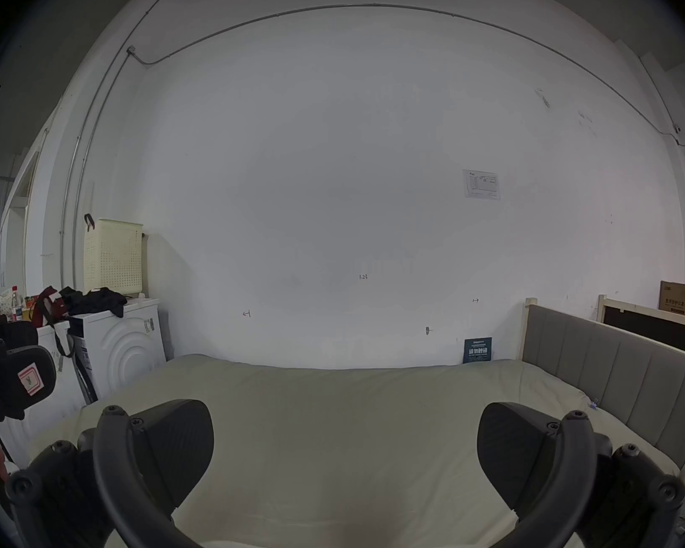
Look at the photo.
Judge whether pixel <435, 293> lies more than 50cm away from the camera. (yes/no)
Yes.
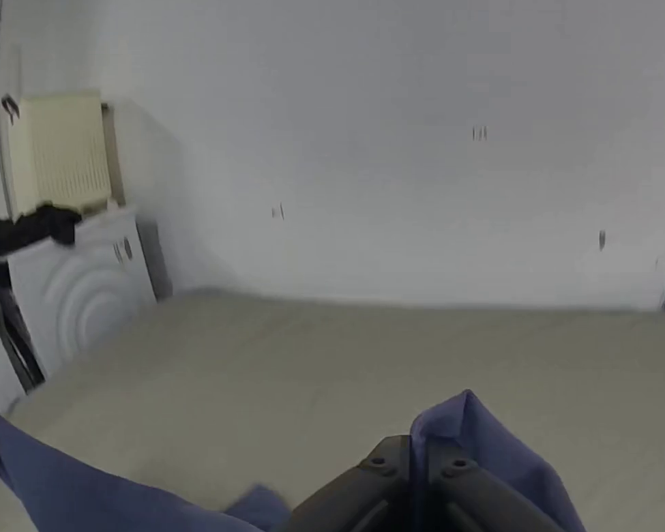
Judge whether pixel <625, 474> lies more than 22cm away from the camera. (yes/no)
Yes.
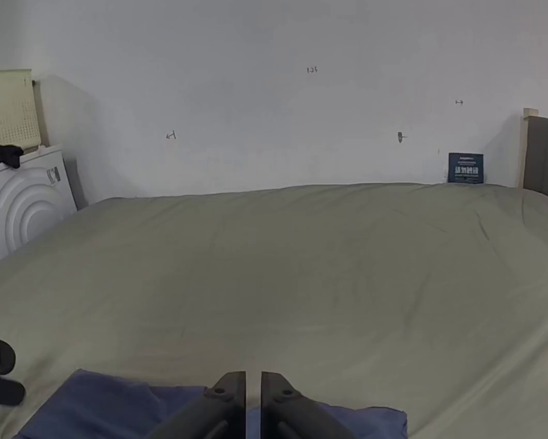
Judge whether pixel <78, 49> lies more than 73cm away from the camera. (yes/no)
Yes.
